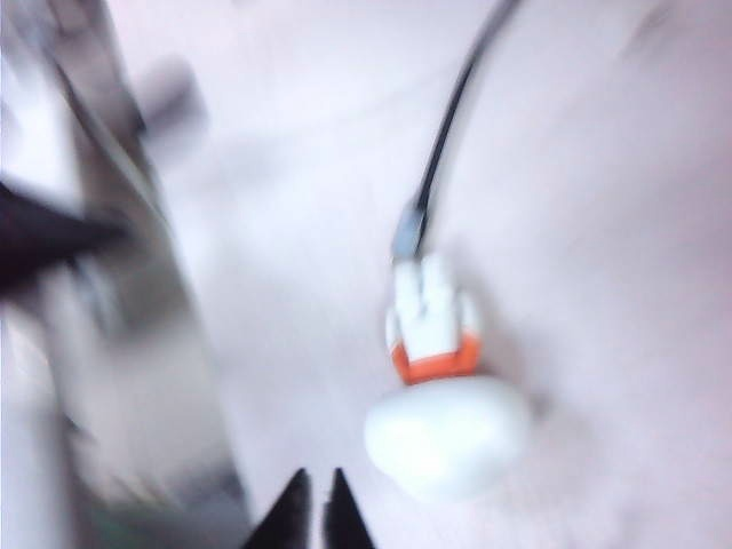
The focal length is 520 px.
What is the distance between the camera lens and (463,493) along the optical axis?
0.574 feet

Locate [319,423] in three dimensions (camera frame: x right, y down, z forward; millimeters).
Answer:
(-22, 63, 219)

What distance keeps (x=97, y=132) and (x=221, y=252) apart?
14.0 cm

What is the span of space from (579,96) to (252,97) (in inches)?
6.72

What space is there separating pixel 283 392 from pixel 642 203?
165 millimetres

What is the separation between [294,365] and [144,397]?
0.086 metres

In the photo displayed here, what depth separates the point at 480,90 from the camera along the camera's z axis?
237 mm

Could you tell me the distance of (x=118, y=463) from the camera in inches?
10.01

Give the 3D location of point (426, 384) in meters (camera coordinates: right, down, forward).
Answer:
(0.019, 0.041, 0.188)

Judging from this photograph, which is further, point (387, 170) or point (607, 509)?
point (387, 170)

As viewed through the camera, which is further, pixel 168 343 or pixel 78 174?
pixel 78 174

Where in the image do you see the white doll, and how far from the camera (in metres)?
(447, 434), 0.173 metres

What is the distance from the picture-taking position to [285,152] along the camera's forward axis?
0.270 meters

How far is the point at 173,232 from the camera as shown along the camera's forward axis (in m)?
0.282

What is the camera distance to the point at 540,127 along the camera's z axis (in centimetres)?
22.1

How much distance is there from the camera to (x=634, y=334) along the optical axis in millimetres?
185

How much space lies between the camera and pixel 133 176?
1.009 ft

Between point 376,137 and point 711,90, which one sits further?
point 376,137
